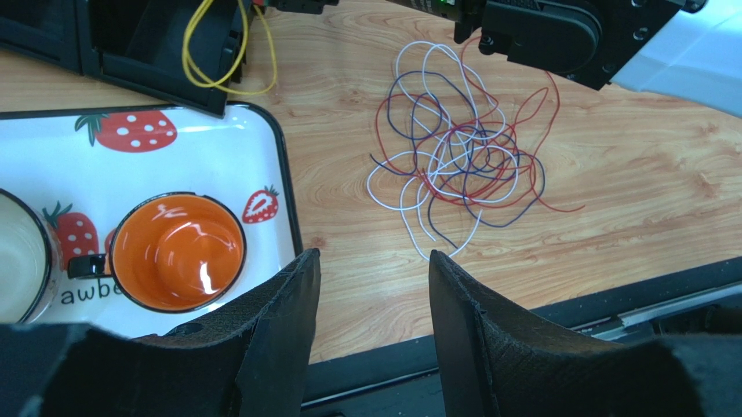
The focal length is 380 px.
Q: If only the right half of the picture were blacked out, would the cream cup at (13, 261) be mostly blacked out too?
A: No
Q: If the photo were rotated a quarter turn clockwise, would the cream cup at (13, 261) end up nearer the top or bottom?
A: Top
